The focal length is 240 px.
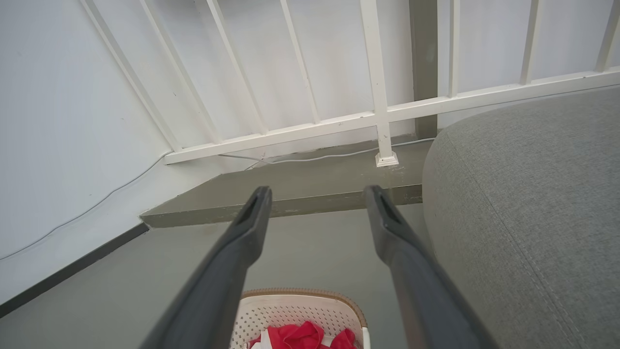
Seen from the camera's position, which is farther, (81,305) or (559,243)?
(81,305)

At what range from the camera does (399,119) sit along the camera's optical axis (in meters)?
0.71

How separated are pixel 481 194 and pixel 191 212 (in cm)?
91.5

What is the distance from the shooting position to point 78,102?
0.74m

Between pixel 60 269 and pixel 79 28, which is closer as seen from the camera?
pixel 79 28

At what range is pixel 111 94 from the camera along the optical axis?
0.78m

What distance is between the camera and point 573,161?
242 millimetres

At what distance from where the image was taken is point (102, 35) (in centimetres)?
70.3

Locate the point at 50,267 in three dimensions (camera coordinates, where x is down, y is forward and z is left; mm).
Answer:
(357, 841, 983)

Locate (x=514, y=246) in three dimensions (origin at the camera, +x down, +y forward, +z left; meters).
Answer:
(0.071, 0.221, -0.195)

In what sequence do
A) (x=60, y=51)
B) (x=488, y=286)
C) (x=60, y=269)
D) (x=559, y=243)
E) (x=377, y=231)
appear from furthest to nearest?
(x=60, y=269) > (x=60, y=51) > (x=488, y=286) > (x=559, y=243) > (x=377, y=231)

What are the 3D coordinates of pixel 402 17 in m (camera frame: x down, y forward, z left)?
(-0.519, 0.776, -0.309)

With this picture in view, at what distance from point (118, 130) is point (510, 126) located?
1.10 meters

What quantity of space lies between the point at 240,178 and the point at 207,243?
0.985ft

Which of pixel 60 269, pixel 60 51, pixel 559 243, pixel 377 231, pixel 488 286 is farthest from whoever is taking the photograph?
pixel 60 269

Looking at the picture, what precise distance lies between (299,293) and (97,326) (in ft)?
2.22

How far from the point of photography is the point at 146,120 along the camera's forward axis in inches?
34.05

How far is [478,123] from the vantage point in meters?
0.38

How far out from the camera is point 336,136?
1.02 m

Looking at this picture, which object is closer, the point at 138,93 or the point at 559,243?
the point at 559,243

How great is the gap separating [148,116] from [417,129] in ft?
3.29

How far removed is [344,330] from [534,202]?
360mm

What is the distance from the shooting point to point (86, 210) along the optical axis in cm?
85.4
